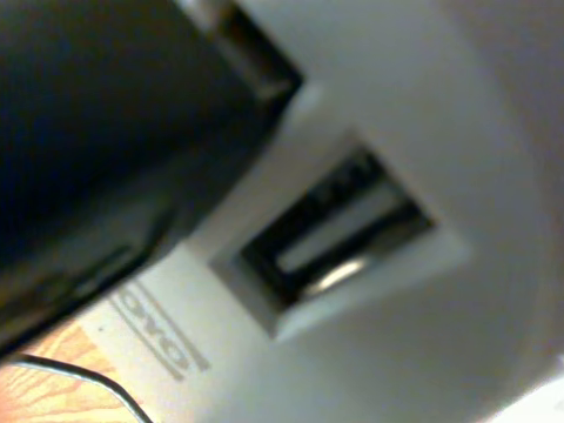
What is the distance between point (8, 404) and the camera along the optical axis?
0.404 m

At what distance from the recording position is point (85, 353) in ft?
0.725

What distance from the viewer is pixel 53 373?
26.8 centimetres

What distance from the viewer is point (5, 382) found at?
14.13 inches
